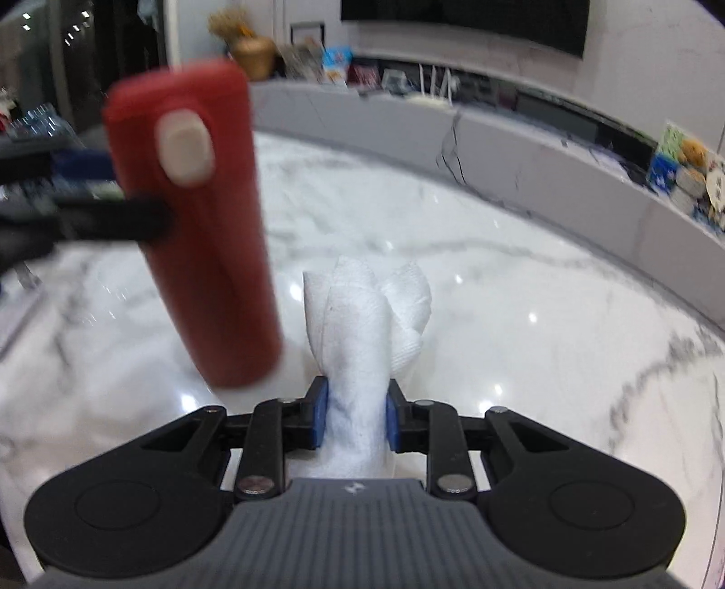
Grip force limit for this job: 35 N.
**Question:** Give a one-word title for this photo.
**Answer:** Gripping

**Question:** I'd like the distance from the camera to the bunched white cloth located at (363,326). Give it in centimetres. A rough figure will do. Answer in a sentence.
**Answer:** The depth of the bunched white cloth located at (363,326) is 14 cm.

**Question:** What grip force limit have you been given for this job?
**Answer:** My grip force limit for this job is 35 N.

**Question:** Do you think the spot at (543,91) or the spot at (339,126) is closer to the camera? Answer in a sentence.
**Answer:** Comparing how far the spot at (543,91) and the spot at (339,126) are from the camera, the nearer is the spot at (543,91).

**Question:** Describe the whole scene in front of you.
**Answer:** A black gripper with blue pads is around a bunched white cloth above a glossy white surface with grey veining. A blurry red cylinder-like object stands to the left, next to some dark parts at the edge of the view. Behind them, a raised ledge holds various small items, with a dark screen on the wall above.

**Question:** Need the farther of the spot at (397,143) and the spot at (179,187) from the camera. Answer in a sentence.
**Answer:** Of the spot at (397,143) and the spot at (179,187), the one sitting further away is the spot at (397,143).

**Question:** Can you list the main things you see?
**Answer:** I see a bunched white cloth, a red cylinder-like object with a white spot, a black gripper with blue pads, a marble-patterned surface, and a ledge with assorted items on it.

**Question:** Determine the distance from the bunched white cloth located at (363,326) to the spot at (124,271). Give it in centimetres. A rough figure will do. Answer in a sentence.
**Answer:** The distance from the bunched white cloth located at (363,326) to the spot at (124,271) is 30 cm.

